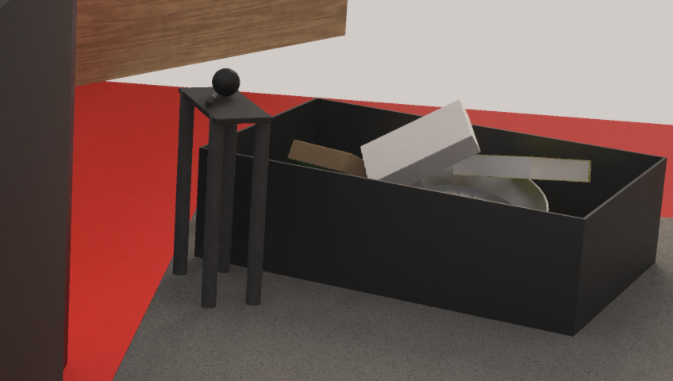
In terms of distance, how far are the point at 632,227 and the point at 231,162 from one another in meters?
0.600

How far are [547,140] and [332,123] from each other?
373 mm

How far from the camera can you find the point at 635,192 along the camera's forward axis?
9.630 feet

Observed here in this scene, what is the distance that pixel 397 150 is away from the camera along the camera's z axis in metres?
2.975

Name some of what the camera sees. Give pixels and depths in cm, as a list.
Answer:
- book (524, 167): 293.3 cm
- box (421, 147): 294.9 cm

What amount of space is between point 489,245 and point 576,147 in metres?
0.400

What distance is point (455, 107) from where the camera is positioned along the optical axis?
2999mm

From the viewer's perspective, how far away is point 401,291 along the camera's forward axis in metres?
2.867

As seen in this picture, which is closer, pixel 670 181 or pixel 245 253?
pixel 245 253

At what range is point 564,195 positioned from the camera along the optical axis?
315.3 cm

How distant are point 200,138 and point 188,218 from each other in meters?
4.188

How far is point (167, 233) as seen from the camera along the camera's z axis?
597.8 cm

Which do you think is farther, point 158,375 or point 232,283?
point 232,283

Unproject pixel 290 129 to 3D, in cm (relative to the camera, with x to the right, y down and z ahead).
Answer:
(-7.4, -9.8, 322.7)

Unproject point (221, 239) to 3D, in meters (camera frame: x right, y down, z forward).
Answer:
(-0.168, 0.071, 2.923)

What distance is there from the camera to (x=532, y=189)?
3.105m

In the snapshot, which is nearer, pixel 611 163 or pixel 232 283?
pixel 232 283

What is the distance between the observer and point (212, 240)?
2757mm
